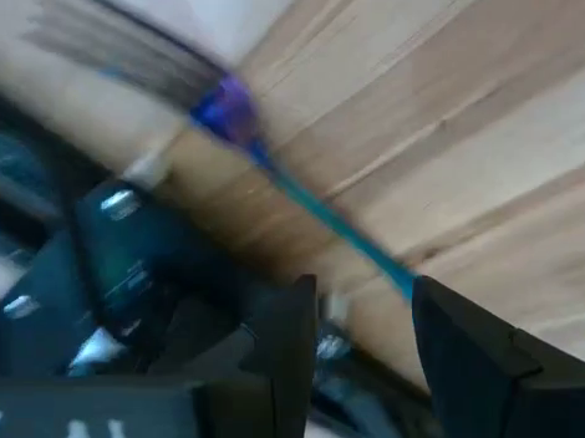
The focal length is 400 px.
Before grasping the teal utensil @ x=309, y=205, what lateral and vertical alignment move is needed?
21 millimetres to the left and 8 millimetres up, roughly.
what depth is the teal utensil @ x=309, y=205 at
164 millimetres or so.
